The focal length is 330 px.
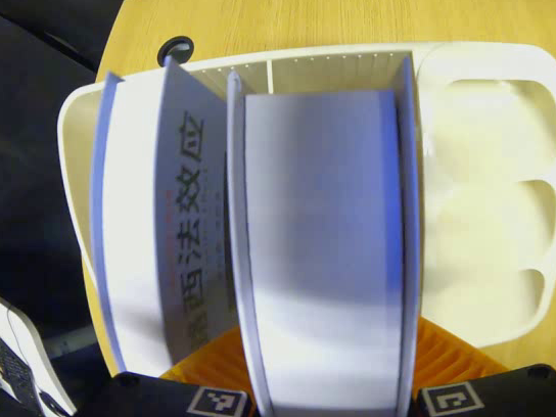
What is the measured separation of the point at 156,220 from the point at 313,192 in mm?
62

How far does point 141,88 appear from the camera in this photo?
0.369 ft

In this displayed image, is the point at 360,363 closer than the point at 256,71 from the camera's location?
Yes

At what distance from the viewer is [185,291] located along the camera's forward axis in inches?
4.90

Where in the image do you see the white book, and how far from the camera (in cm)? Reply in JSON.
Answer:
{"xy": [323, 258], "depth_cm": 7.9}

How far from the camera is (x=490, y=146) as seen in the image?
152mm

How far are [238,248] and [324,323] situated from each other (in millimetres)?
31

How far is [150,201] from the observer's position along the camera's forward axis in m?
0.109

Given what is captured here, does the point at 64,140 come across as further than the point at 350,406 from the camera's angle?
Yes

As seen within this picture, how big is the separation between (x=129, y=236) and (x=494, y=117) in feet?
0.645

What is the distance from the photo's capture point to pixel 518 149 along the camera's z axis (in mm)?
148

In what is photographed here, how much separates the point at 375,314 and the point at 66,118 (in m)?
0.225

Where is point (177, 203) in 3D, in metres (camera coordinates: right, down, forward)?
(-0.040, -0.001, 0.123)

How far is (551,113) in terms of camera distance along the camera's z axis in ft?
0.448

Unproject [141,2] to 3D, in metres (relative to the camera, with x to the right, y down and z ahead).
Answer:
(-0.234, -0.343, 0.374)

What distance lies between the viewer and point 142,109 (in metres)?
0.112

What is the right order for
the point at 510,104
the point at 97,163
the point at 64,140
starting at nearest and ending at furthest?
the point at 97,163 → the point at 510,104 → the point at 64,140

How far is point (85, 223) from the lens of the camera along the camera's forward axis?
0.205 meters
